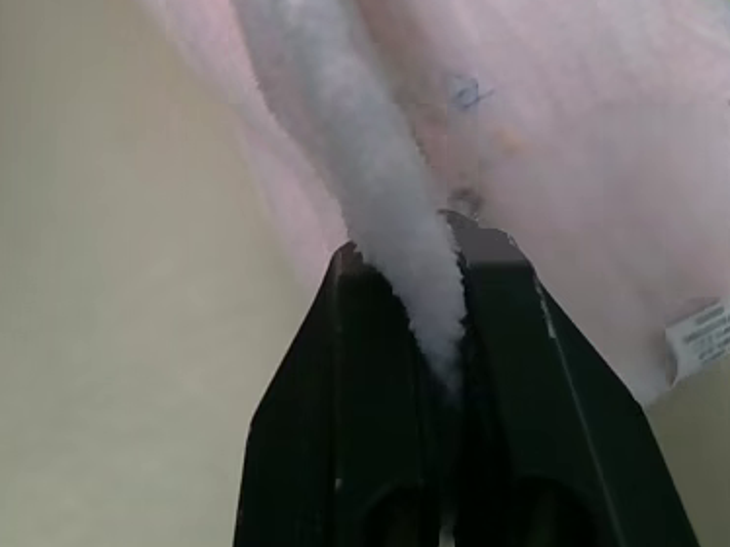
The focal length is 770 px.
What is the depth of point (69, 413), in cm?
15.6
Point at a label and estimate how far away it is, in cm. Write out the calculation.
Position in the image: (701, 336)
Opposite edges: (683, 318), (709, 362)
Apparent size = √((709 - 683)² + (362 - 318)²) = 51 px
Physical size ≈ 1.1 cm
Distance = focal length × physical size / apparent size = 770 × 1.1 / 51 = 16.6 cm
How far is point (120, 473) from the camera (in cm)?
15.3
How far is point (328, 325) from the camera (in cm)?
6.9
